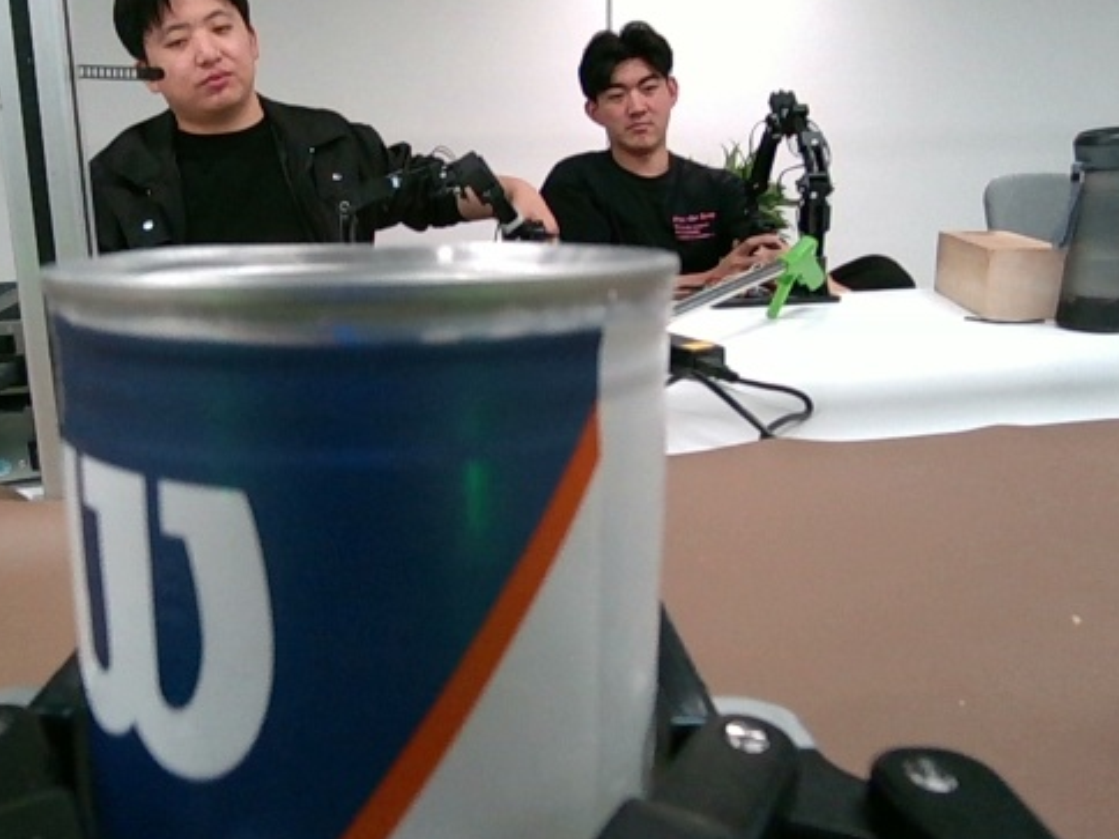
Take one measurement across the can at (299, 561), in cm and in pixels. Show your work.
Real span ≈ 7.0 cm
Opposite edges: (72, 561), (657, 561)
Apparent span = 657 - 72 = 585 px
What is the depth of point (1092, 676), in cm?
37.4
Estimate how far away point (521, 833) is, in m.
0.097
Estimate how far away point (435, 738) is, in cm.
9.1
